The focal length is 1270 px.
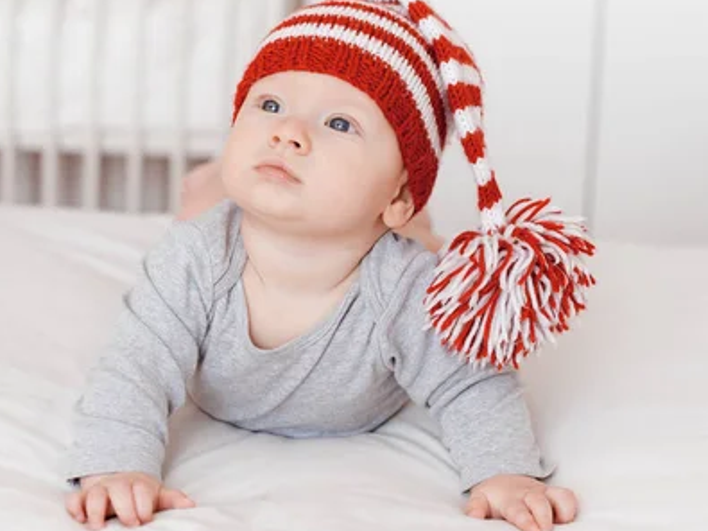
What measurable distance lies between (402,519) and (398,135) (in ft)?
1.02

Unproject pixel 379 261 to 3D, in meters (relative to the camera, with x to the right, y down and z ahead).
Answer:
(0.02, 0.00, 1.09)

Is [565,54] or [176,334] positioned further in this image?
[565,54]

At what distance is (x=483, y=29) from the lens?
2.60m

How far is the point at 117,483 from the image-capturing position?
0.89 meters

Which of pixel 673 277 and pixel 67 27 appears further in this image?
pixel 67 27

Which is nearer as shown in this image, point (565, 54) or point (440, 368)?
point (440, 368)

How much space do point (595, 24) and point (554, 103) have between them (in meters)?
0.18

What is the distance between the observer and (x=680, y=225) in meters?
2.53

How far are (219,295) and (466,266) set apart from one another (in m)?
0.22

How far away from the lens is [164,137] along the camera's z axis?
2.55 m

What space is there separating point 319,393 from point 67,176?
6.84ft

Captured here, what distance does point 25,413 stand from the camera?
1.06m

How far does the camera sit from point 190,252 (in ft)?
3.52

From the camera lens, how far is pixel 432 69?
1.05 m

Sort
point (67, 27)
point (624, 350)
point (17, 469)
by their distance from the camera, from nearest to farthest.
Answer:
1. point (17, 469)
2. point (624, 350)
3. point (67, 27)

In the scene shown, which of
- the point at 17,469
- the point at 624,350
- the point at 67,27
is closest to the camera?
the point at 17,469

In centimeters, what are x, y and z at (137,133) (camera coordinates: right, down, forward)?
(-43, -26, 250)

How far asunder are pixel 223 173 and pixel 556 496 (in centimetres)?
36

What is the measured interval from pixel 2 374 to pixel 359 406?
0.32 m

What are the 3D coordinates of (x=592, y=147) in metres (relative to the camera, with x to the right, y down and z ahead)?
(0.48, -0.24, 2.59)

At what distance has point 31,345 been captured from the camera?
3.97ft

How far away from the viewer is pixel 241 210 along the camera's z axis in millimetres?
1117
